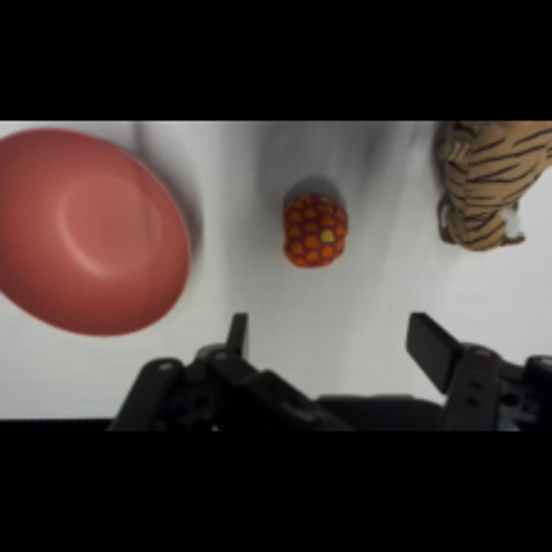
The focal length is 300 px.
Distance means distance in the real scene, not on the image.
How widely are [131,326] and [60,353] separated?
0.147 metres

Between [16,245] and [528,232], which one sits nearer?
[16,245]

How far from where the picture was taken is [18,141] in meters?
0.214

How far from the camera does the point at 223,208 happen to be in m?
0.285

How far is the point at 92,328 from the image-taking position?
0.277m

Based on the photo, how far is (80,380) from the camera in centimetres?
36.8

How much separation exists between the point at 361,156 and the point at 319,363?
238 millimetres

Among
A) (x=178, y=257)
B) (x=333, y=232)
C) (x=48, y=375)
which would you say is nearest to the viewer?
(x=333, y=232)

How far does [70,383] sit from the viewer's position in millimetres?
370

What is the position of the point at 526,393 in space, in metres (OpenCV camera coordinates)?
(0.085, 0.039, 0.102)

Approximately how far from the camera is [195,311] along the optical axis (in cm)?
33.2

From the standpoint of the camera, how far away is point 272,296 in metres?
0.327

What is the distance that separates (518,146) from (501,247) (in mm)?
139

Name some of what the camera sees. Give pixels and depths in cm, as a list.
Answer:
- red ball (316, 230): 25.1 cm
- pink bowl (89, 232): 29.1 cm
- striped tiger toy (491, 183): 22.4 cm
- white table (370, 284): 32.4 cm

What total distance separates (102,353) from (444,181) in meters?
0.414

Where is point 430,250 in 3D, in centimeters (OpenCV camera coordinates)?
(15.9, -3.1, 31.0)

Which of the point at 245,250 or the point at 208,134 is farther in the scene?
the point at 245,250

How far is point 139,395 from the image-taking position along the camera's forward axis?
88mm
